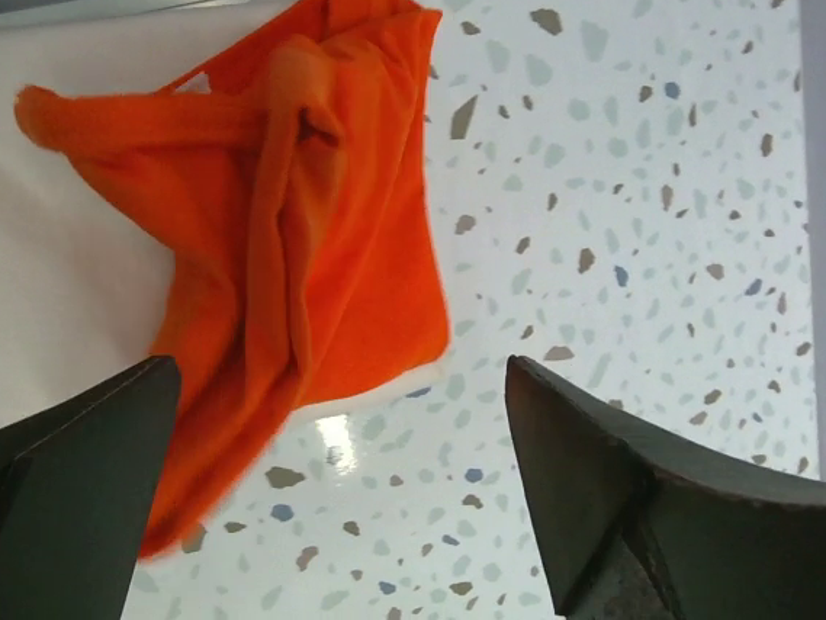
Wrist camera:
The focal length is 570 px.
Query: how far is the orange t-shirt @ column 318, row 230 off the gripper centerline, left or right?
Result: 1.3 cm left.
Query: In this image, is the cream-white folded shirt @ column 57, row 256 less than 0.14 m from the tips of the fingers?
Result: No.
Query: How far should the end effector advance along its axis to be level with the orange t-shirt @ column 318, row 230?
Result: Roughly 9.4 cm.
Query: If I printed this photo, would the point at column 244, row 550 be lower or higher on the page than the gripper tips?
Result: Lower.
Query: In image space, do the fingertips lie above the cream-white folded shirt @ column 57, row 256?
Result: No.
